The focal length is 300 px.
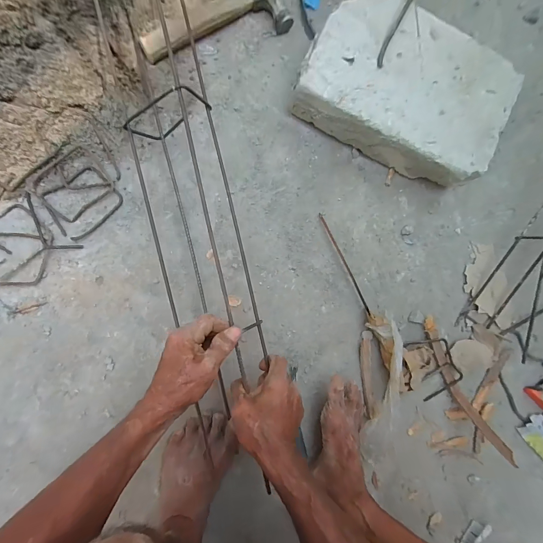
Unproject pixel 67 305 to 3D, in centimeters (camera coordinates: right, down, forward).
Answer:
(-30.3, 5.2, 44.6)

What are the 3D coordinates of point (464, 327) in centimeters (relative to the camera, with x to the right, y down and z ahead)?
(34.6, 10.2, 54.6)

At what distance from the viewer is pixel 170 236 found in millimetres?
474

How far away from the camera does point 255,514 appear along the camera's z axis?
1.693 ft

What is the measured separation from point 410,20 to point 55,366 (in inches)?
28.77

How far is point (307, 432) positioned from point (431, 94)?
22.03 inches

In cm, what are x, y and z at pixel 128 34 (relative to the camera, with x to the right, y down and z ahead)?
(-21.3, -35.3, 46.6)

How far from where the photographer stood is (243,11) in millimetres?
496

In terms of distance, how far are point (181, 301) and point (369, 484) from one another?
17.65 inches

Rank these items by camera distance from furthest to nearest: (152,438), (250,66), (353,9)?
(250,66) → (353,9) → (152,438)

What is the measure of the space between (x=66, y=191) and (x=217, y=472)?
1.530 feet

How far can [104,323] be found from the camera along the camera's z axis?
0.454m

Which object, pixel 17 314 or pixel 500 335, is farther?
pixel 500 335

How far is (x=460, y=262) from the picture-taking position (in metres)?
0.551

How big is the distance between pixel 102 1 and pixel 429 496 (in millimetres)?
944

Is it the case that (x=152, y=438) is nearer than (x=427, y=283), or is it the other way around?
(x=152, y=438)

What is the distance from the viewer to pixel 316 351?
50.6 cm

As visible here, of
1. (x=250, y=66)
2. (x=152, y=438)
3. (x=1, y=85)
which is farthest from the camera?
(x=250, y=66)

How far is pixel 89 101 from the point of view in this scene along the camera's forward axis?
44.1 cm

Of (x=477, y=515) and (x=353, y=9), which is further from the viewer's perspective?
(x=477, y=515)

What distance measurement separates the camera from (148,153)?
47.9 centimetres

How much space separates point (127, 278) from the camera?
464 mm

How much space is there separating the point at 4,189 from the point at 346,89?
1.675 ft
